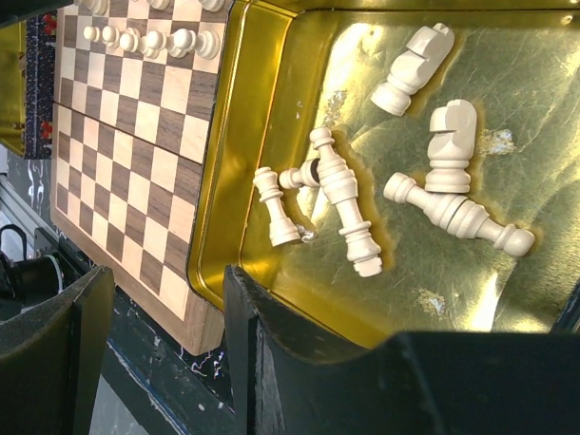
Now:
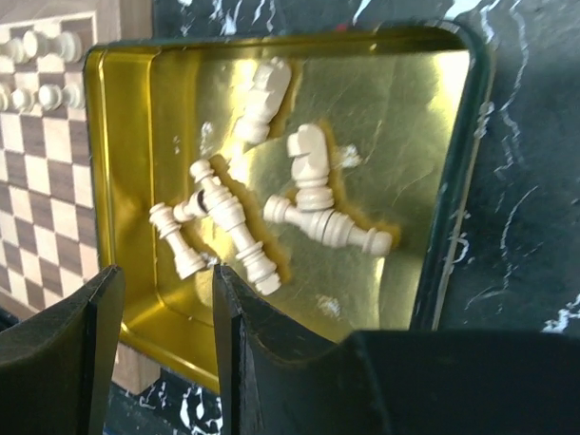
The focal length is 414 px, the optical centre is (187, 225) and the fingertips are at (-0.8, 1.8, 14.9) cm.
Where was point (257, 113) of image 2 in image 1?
[404, 81]
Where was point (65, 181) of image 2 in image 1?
[173, 131]
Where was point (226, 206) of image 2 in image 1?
[340, 178]
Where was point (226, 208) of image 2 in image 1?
[339, 180]
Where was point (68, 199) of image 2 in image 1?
[173, 150]
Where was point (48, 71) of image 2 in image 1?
[182, 20]
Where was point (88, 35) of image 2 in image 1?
out of view
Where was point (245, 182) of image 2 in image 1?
[367, 157]
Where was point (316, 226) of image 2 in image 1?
[443, 211]
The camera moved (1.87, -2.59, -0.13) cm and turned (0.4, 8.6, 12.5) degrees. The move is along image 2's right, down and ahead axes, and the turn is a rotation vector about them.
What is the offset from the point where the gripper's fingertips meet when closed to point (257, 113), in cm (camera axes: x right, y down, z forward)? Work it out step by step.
Match in image 1: (404, 81)
Lens distortion: small
Corrected for the turn = (404, 81) rotated by (-0.4, -8.6, -12.5) degrees = (297, 58)
Disparity in y = 58 − 113 = -55 px
Pixels from centre = 58 − 225 = -167 px
Depth = (focal length × move down − pixels from centre × move ahead) ÷ disparity = (414 × (-2.59) − (-167) × (-0.13)) ÷ (-55) = (-1072.26 − 21.71) ÷ (-55) = -1093.97 ÷ (-55) = 19.9 cm
Right of the camera = (x − centre x) × depth ÷ focal length = (257 − 187) × 19.9 ÷ 414 = 3.4 cm
Down from the camera = (y − centre y) × depth ÷ focal length = (113 − 225) × 19.9 ÷ 414 = -5.4 cm
Offset = (right, down, depth) − fingertips = (3.4, -5.4, 19.9) − (-0.8, 1.8, 14.9) = (4.2, -7.2, 5.0) cm
Is that point where the fingertips would close? no
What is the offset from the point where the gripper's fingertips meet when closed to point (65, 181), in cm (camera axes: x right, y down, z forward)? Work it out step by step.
Match in image 1: (173, 131)
Lens distortion: small
Corrected for the turn = (173, 131) rotated by (-0.4, -8.6, -12.5) degrees = (90, 144)
Disparity in y = 144 − 181 = -37 px
Pixels from centre = 144 − 225 = -81 px
Depth = (focal length × move down − pixels from centre × move ahead) ÷ disparity = (414 × (-2.59) − (-81) × (-0.13)) ÷ (-37) = (-1072.26 − 10.53) ÷ (-37) = -1082.79 ÷ (-37) = 29.3 cm
Right of the camera = (x − centre x) × depth ÷ focal length = (65 − 187) × 29.3 ÷ 414 = -8.6 cm
Down from the camera = (y − centre y) × depth ÷ focal length = (181 − 225) × 29.3 ÷ 414 = -3.1 cm
Offset = (right, down, depth) − fingertips = (-8.6, -3.1, 29.3) − (-0.8, 1.8, 14.9) = (-7.8, -4.9, 14.4) cm
Is that point where the fingertips would close? no
